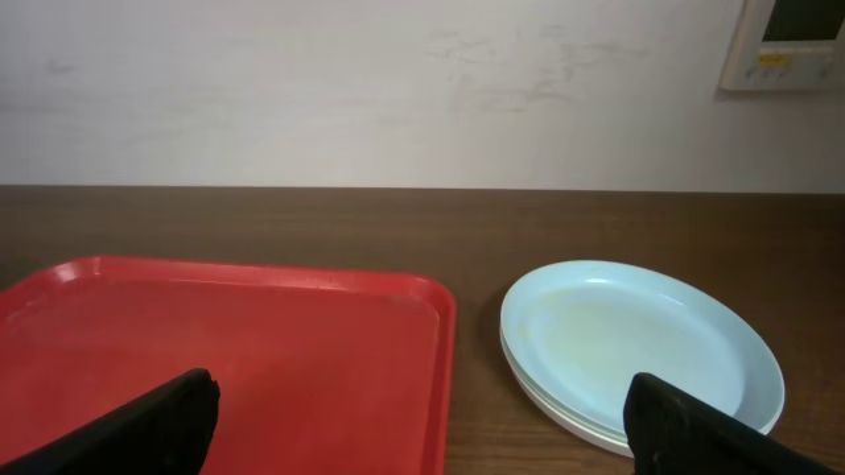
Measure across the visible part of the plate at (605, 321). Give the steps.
Actual span ≈ 18.4 cm
Opposite edges: (506, 350), (770, 350)
Apparent span = 770 − 506 = 264 px
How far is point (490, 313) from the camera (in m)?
0.383
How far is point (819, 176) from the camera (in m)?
0.594
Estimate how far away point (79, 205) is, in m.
0.600
